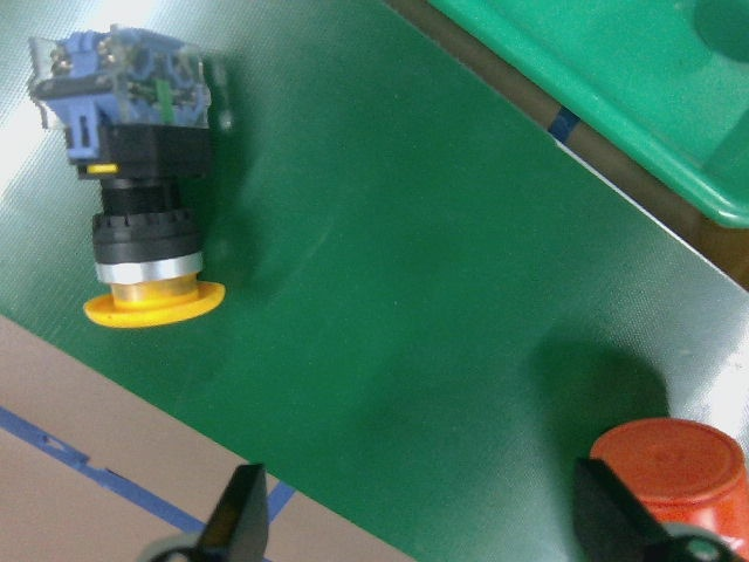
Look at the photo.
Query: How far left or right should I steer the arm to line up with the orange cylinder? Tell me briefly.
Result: Roughly 0.082 m right.
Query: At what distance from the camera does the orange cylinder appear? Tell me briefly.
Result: Roughly 0.166 m from the viewpoint.
